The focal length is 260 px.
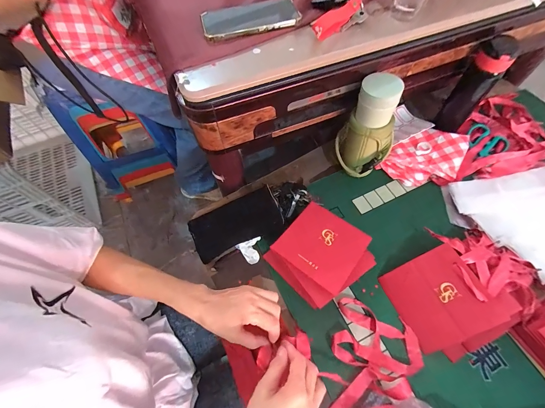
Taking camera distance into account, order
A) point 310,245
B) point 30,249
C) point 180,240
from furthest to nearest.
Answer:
point 180,240 > point 310,245 > point 30,249

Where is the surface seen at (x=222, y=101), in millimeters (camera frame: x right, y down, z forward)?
(-76, -155, 388)

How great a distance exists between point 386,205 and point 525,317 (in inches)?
11.17

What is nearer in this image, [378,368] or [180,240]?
[378,368]

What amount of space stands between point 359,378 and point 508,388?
0.824 ft

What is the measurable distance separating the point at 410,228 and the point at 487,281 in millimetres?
154

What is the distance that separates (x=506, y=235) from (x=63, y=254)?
0.741 m

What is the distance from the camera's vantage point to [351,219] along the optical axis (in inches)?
22.07

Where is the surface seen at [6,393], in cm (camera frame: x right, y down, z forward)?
(-18.9, 13.5, 18.2)

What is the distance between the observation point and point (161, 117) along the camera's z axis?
31.87 inches

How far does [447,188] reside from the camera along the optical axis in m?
0.566

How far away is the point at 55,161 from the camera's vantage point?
49.46 inches

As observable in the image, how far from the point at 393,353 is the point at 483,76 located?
1.845 feet

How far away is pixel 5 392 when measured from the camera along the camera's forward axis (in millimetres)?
181

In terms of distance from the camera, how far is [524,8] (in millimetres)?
470

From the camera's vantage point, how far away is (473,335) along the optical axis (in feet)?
1.336

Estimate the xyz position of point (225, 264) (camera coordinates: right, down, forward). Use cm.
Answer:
(-9.9, 12.6, 53.5)

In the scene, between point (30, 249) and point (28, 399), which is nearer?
point (28, 399)

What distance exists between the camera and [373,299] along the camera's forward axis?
48.0cm

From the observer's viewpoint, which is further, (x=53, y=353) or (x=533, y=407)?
(x=533, y=407)

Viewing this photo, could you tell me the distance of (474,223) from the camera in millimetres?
529

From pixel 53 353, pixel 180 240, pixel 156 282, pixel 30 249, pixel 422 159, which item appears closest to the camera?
pixel 53 353

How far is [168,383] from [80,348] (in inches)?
9.15
